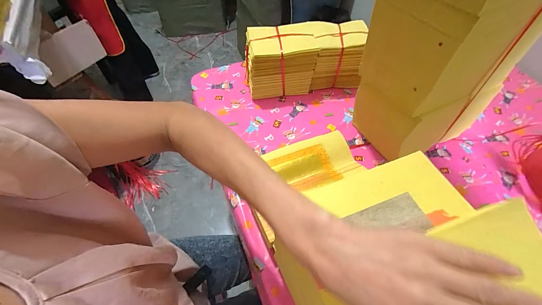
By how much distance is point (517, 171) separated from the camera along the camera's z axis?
0.558 metres

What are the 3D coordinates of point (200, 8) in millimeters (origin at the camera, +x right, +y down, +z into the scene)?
(-560, -1134, 1904)

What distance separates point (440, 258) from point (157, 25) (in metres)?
2.427

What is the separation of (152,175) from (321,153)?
1141mm

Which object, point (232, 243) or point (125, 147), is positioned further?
point (232, 243)

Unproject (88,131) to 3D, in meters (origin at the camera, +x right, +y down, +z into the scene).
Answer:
(-0.173, -0.020, 0.229)

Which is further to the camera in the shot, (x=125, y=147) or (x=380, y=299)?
(x=125, y=147)

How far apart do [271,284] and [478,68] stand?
48.7 cm

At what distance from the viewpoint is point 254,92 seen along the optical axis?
640 millimetres

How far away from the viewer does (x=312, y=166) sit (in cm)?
48.1

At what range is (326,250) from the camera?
0.627ft

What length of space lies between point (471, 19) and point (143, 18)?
2414 mm

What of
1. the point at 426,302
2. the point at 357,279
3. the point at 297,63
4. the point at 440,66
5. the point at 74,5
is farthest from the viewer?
the point at 74,5

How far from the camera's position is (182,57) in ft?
6.229

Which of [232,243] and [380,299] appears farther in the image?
[232,243]

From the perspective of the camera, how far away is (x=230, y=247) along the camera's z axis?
2.075 feet

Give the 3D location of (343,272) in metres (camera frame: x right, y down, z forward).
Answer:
(0.054, 0.089, 0.179)

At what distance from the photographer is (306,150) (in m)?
0.488

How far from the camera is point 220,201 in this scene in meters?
1.276

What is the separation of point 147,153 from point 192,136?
5.5cm

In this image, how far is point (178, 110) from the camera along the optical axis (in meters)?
0.288

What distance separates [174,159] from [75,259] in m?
1.247

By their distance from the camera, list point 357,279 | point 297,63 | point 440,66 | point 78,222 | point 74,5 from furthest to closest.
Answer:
point 74,5, point 297,63, point 440,66, point 78,222, point 357,279
